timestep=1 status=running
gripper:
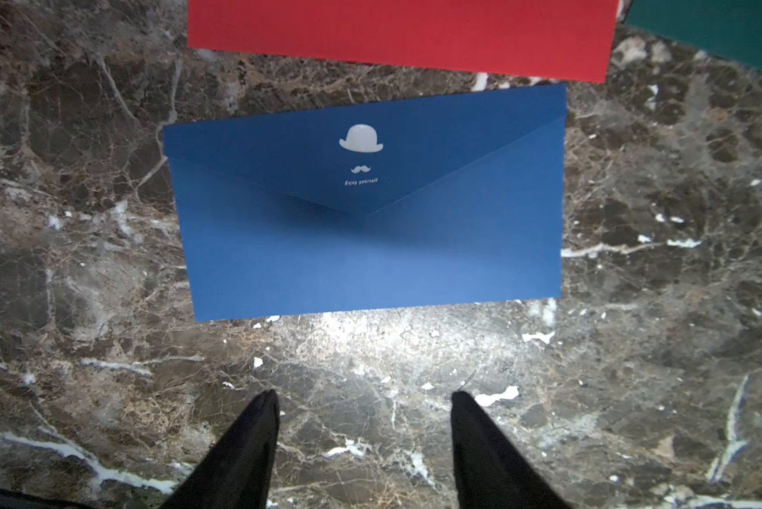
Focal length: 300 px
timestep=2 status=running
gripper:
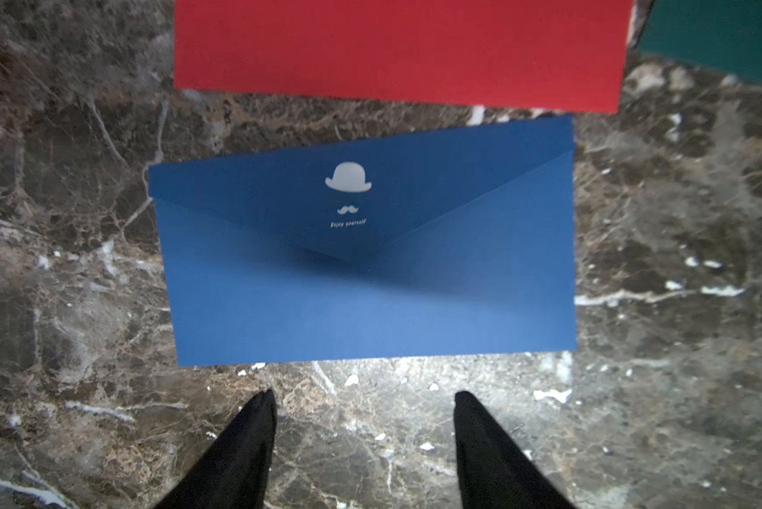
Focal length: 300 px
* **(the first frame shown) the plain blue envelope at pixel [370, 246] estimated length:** 220 millimetres
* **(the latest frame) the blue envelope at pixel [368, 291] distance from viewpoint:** 160 millimetres
